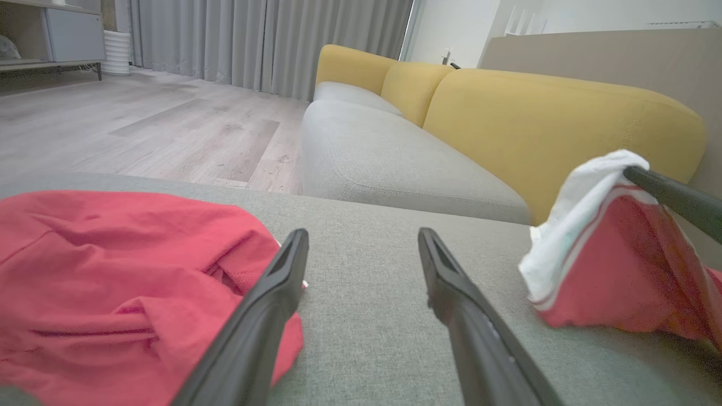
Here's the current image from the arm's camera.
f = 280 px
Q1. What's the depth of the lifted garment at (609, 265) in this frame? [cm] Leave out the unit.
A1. 23.3

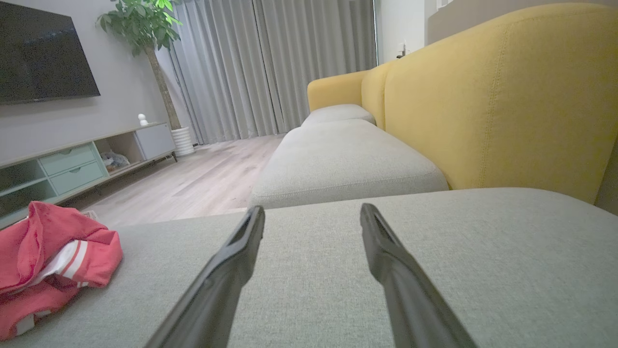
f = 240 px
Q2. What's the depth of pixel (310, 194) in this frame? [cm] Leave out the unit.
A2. 63.2

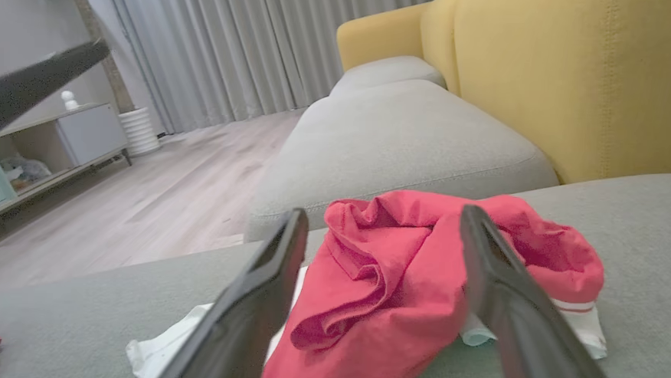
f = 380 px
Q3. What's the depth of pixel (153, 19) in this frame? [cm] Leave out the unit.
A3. 364.8

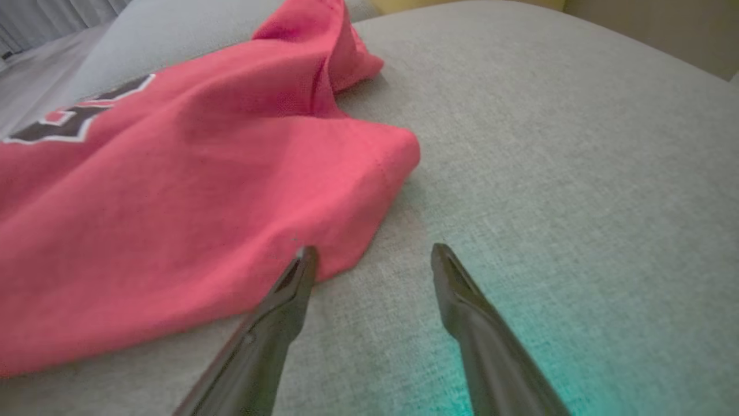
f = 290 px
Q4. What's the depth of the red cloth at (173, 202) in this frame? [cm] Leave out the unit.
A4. 10.4

